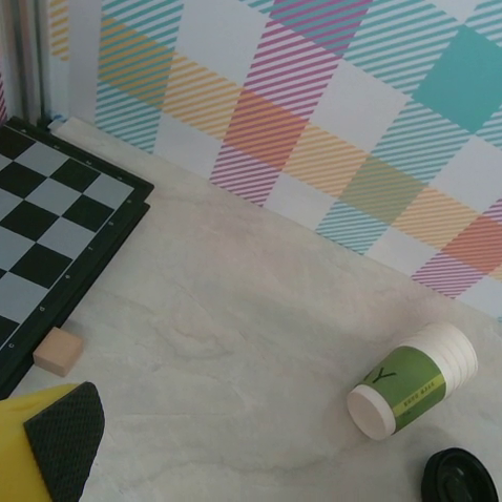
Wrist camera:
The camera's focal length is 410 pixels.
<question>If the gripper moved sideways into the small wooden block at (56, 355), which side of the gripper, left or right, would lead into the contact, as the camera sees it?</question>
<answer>left</answer>
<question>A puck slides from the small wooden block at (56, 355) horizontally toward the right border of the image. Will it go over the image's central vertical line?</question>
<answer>yes</answer>
